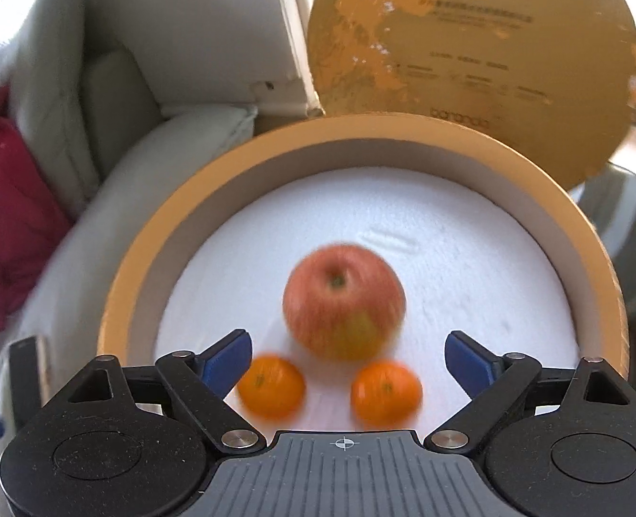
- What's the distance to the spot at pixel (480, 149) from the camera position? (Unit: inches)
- Around 11.0 in.
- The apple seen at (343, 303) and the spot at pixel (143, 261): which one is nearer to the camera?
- The apple seen at (343, 303) is closer.
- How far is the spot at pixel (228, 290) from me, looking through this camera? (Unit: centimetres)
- Its depth is about 29.2 cm.
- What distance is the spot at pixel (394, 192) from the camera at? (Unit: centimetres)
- Depth: 32.0 cm.
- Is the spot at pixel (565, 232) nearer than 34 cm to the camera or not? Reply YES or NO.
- YES
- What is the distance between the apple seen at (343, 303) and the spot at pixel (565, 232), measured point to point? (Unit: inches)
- roughly 7.1 in
